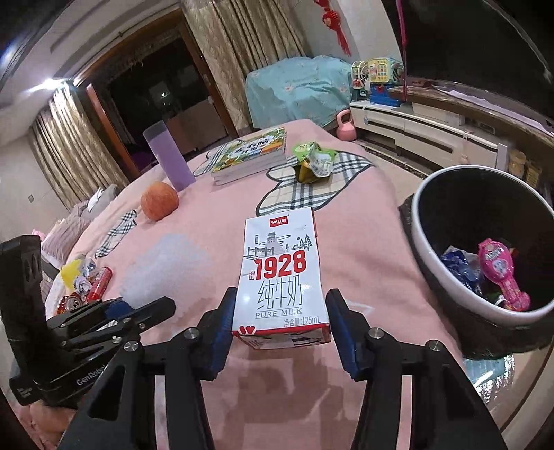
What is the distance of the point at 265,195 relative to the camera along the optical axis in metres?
0.329

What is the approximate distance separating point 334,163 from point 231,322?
0.961ft

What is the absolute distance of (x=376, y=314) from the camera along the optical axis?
0.141 m

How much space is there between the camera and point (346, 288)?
0.169 meters

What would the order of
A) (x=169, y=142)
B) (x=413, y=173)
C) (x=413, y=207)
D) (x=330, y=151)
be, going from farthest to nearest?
(x=413, y=173), (x=169, y=142), (x=330, y=151), (x=413, y=207)

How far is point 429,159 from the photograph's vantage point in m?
0.901

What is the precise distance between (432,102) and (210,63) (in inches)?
83.15

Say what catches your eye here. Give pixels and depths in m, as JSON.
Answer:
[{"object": "red-and-white paper milk carton", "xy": [280, 273], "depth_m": 0.113}]

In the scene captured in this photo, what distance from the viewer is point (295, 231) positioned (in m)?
0.131

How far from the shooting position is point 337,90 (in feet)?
4.256

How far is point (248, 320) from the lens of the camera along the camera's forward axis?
98 mm

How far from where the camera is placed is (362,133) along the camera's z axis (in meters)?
1.456

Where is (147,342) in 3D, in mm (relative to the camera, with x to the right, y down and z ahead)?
(-159, 124, 194)

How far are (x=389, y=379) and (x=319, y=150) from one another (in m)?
0.353

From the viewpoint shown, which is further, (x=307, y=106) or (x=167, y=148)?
(x=307, y=106)

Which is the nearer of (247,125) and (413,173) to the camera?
(413,173)

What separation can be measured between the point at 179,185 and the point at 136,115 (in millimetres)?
3666

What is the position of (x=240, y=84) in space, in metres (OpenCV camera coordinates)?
(-0.450, -1.675, 1.855)
